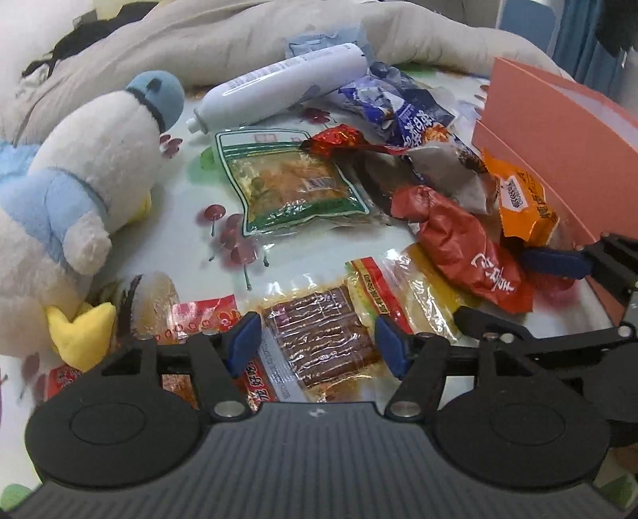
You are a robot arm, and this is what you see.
The camera sees the plush duck located at 92,159 at a depth of 143 millimetres.
The picture puts point 373,18 at a depth of 428 millimetres.
The white tube located at 279,88 lies at roughly 294 millimetres from the camera.
Along the camera's viewing axis, the pink box located at 558,131 is 187 millimetres out.
In this image, the depth of the orange pack located at 522,203 is roughly 175 millimetres.
The flowered sheet located at 191,179 lies at roughly 259 millimetres from the camera.
The distance between the camera and point 249,94 comes out to 282 millimetres.
Comparing point 476,293 and the green-edged pouch located at 295,183, the more distant object is the green-edged pouch located at 295,183.
